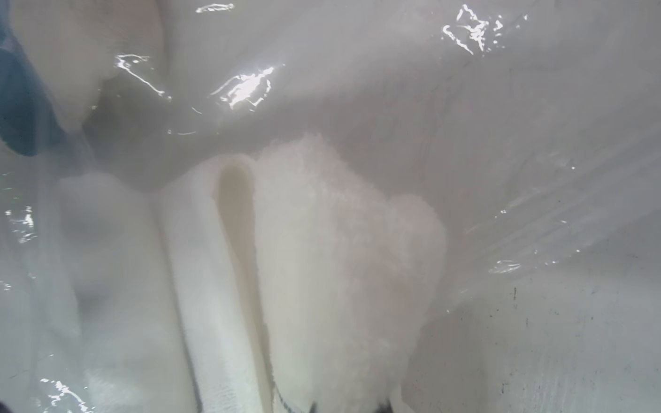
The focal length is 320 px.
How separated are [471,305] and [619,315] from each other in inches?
2.42

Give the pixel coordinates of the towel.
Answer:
[345,234]

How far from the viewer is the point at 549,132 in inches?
6.06

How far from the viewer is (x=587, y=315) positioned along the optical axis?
157mm

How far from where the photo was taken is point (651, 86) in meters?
0.144

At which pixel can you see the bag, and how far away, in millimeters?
(490, 112), 158 millimeters

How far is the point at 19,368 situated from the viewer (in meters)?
0.241

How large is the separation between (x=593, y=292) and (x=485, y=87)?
102 mm

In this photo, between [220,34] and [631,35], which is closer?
[631,35]

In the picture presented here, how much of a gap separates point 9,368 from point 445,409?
1.097ft

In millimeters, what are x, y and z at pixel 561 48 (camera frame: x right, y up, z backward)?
(105, 67, -151)

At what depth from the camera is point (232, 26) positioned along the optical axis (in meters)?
0.181

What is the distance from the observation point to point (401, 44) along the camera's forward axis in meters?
0.165

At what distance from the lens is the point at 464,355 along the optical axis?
0.559 ft

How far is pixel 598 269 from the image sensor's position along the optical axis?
6.09 inches

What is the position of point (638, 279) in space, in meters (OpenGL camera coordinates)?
(0.136, -0.030, -0.152)

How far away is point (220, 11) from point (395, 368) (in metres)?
0.196

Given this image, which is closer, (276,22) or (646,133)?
(646,133)
